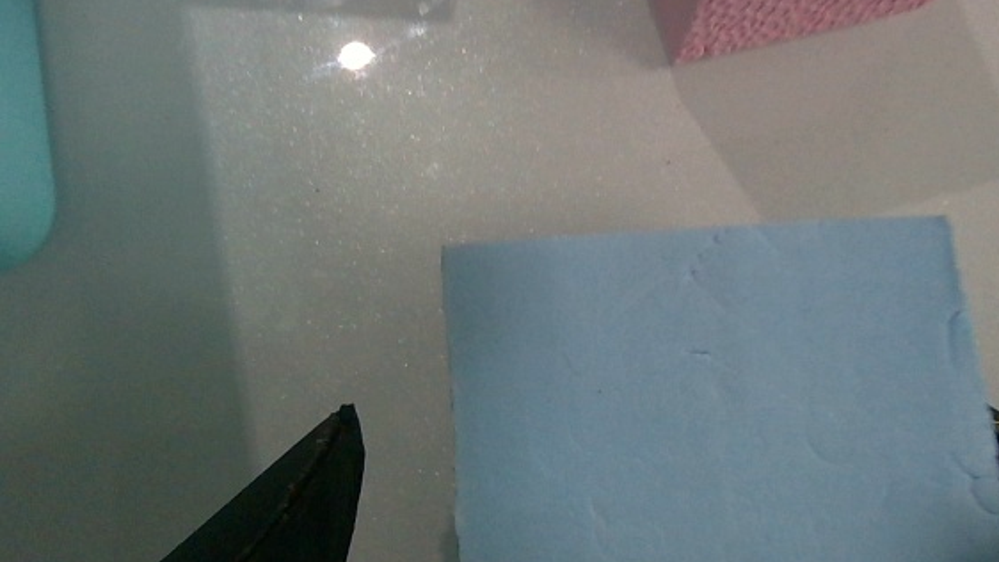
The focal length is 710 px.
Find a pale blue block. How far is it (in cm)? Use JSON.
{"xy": [720, 434], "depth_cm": 7.3}
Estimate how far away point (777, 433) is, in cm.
7.4
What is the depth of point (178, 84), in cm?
14.4
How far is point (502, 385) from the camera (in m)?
0.074
